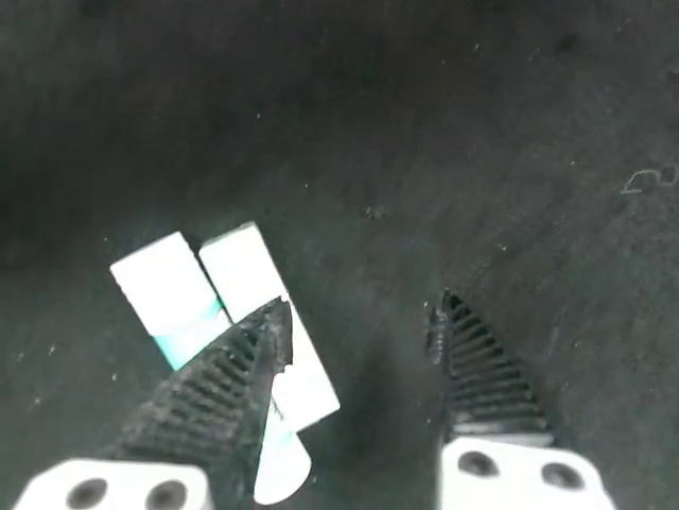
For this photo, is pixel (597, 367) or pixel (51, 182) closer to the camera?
Pixel (51, 182).
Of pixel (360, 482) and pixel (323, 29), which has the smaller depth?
Pixel (323, 29).
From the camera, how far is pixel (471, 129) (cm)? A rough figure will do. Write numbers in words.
Fifteen centimetres.
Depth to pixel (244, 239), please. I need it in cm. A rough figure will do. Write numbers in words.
Fourteen centimetres.
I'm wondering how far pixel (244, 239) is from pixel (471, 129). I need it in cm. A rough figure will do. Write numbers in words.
Eight centimetres.
